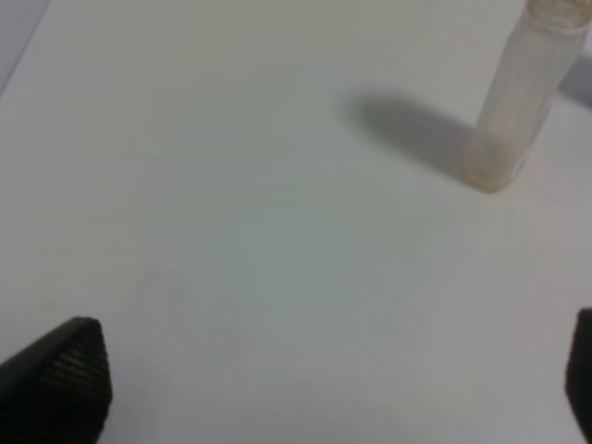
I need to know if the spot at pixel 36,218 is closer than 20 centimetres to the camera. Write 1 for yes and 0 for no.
0
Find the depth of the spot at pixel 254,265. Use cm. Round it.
Roughly 35 centimetres
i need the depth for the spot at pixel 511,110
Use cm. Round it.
Roughly 36 centimetres
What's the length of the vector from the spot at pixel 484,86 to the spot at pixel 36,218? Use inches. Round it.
Roughly 14 inches
